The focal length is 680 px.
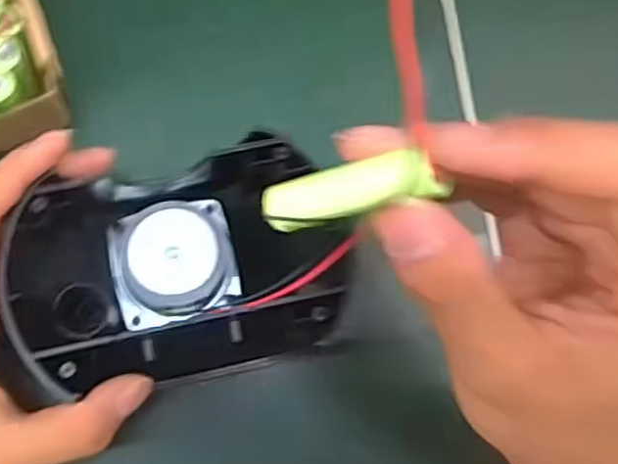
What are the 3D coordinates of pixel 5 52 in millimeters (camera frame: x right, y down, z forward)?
(-127, -76, 272)

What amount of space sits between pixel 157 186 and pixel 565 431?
0.608 ft

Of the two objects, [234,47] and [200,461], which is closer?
[200,461]

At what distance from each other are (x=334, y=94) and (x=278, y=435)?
26.7 centimetres

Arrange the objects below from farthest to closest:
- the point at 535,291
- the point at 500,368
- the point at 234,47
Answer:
the point at 234,47 > the point at 535,291 > the point at 500,368

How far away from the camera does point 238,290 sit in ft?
0.98

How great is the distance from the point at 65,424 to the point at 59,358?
0.082 ft

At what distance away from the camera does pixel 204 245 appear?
0.27 metres

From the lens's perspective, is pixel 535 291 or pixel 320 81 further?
pixel 320 81

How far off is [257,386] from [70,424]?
121 millimetres

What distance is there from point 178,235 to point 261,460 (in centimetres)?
13.6

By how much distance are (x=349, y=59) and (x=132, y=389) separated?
331 millimetres

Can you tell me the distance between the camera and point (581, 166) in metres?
0.17

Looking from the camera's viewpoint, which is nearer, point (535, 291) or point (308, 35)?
point (535, 291)

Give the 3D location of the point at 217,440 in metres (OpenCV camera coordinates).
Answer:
(-0.047, 0.105, 0.337)

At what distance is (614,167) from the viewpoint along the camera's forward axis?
175 mm

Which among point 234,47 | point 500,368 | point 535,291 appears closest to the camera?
point 500,368

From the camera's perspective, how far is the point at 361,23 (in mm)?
503

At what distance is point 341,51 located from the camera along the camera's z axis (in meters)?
0.51

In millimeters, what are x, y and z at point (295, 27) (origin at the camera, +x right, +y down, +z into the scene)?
(-13, -143, 497)

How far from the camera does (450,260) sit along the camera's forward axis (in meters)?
0.19

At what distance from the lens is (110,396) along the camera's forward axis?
245 mm

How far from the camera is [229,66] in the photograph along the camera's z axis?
0.49 meters
